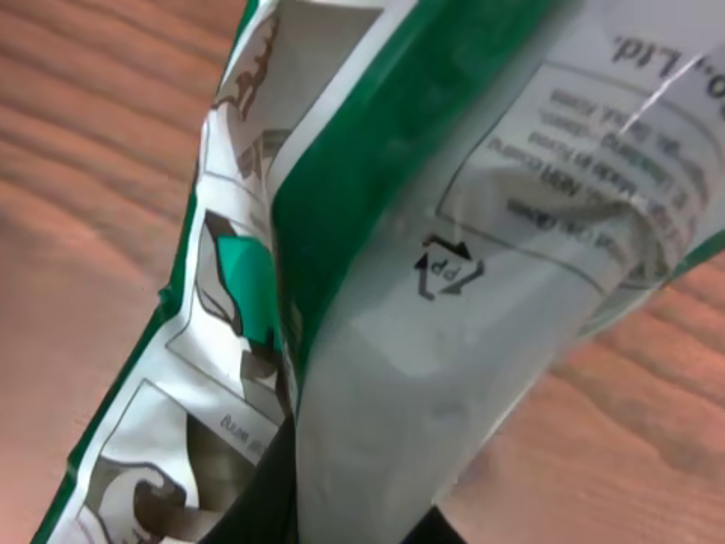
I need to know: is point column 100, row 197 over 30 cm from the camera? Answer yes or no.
No.
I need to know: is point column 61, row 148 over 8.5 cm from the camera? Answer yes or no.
Yes.
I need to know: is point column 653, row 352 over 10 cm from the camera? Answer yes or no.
Yes.
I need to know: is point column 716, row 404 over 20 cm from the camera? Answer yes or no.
No.
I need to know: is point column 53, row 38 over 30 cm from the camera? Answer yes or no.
No.
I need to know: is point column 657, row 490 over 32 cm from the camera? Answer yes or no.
No.
